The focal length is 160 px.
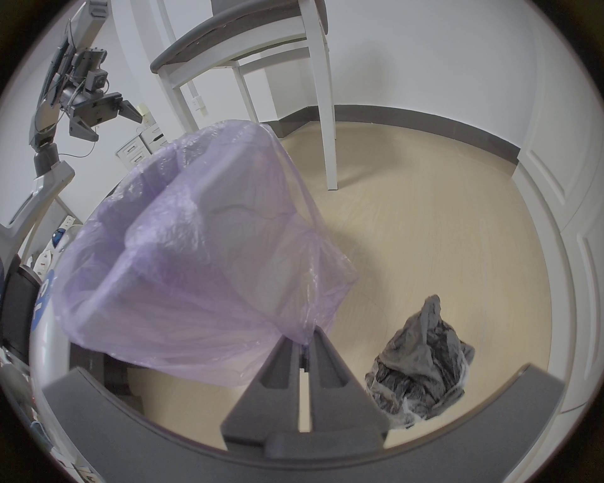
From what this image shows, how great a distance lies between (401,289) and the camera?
23.5cm

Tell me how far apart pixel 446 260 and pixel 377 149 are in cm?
45.8

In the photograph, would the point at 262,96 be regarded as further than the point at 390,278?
Yes

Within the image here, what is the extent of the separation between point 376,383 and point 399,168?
52.8 cm

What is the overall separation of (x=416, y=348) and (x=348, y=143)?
68.5 cm

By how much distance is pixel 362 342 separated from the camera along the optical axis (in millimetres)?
203

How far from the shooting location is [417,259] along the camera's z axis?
25.8 centimetres

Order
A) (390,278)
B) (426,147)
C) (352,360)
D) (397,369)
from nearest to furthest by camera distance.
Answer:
(397,369), (352,360), (390,278), (426,147)

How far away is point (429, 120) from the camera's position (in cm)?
52.4

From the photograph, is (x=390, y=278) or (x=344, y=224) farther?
(x=344, y=224)

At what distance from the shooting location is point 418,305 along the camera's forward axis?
213 mm

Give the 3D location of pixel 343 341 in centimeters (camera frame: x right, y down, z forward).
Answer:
(6.1, 14.4, 21.0)

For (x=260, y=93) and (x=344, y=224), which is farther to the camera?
(x=260, y=93)

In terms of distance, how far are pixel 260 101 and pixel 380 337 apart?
0.963m

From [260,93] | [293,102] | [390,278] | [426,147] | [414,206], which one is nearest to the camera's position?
[390,278]

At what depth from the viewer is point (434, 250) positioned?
0.259 m

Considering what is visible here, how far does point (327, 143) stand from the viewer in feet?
1.041

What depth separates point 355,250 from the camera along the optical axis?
296 mm

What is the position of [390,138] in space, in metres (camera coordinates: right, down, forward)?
(0.371, -0.430, 0.558)

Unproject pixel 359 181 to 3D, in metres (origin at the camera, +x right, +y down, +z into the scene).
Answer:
(0.157, -0.163, 0.413)

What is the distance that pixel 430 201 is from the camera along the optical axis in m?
0.330

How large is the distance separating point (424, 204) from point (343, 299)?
11.78 inches

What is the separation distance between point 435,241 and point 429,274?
0.080 metres
